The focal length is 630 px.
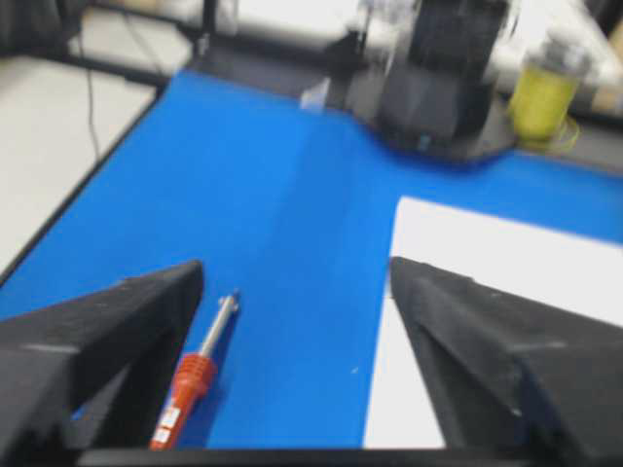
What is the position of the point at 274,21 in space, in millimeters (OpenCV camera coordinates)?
(-47, -322, 922)

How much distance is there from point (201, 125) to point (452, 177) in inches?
10.75

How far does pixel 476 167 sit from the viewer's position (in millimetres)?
679

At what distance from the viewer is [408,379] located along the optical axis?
0.460m

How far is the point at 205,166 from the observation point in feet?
2.068

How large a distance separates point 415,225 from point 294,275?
5.30 inches

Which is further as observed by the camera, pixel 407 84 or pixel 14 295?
pixel 407 84

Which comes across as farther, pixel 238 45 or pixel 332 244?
pixel 238 45

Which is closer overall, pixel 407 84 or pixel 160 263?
pixel 160 263

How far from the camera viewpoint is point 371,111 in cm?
70.2

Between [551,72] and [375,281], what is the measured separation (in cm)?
33.1

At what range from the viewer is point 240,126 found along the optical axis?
0.691 m

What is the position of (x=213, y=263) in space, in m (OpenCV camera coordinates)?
(-0.079, 0.017, 0.530)

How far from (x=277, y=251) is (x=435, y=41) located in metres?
0.253

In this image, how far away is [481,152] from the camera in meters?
0.667

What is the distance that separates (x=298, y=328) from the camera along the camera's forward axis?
1.610 ft

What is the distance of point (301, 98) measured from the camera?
754mm

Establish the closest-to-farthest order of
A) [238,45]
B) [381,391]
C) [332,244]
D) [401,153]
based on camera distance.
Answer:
[381,391]
[332,244]
[401,153]
[238,45]

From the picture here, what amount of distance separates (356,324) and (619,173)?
397 mm

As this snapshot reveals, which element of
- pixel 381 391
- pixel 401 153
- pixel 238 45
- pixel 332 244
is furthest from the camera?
pixel 238 45

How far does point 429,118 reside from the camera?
0.649 meters

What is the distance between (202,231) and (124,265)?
0.077 meters

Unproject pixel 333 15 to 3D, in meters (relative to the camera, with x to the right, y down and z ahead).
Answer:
(0.040, -0.349, 0.969)
